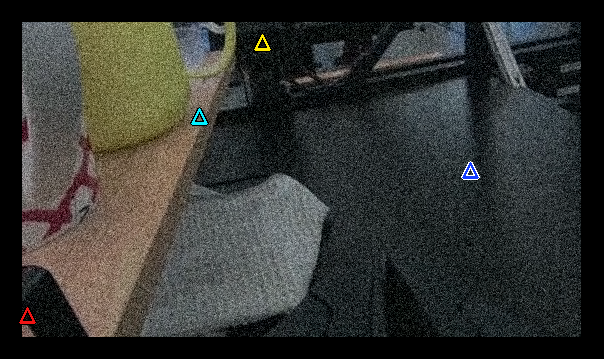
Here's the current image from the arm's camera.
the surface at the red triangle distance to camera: 8.4 centimeters
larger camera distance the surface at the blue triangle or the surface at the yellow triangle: The surface at the yellow triangle
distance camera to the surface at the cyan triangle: 27.1 centimeters
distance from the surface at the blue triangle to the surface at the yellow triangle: 38.1 centimeters
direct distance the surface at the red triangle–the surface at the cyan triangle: 19.9 centimeters
